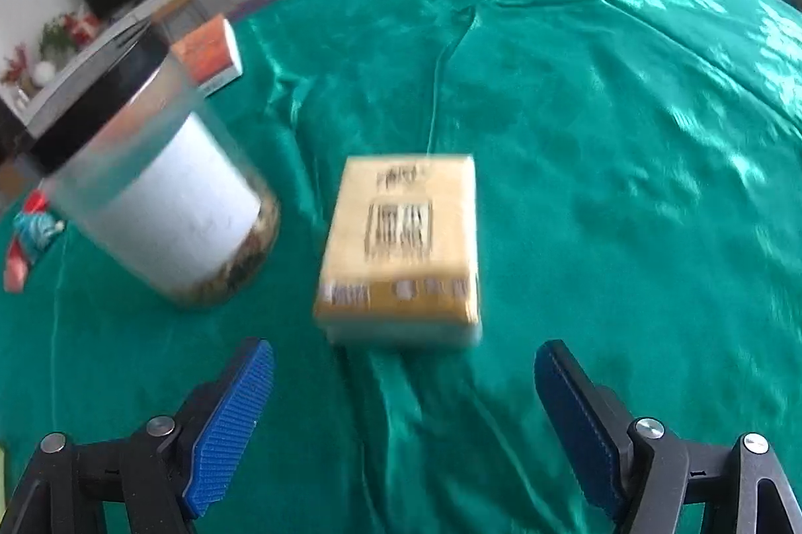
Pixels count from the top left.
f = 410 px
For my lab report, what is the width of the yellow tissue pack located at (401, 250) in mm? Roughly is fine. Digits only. 53
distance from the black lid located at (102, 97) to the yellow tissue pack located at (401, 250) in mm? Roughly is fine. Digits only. 118
